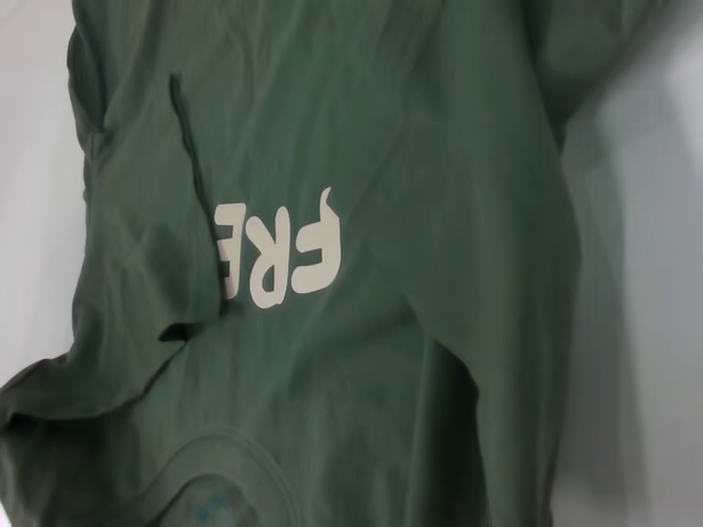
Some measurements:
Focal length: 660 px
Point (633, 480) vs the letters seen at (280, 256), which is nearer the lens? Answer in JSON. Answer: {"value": "point (633, 480)"}
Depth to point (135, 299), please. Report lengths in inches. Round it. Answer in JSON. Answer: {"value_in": 17}
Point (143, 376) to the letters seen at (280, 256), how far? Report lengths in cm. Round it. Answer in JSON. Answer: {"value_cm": 14}
